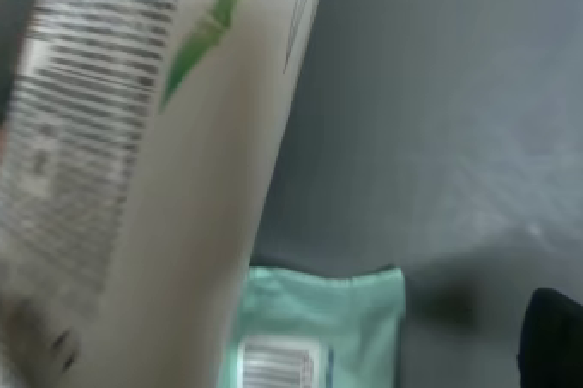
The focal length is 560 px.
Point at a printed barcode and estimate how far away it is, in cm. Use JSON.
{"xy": [280, 361], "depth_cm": 11.5}
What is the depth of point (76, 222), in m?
0.089
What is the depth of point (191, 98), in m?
0.086
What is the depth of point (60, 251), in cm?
9.0
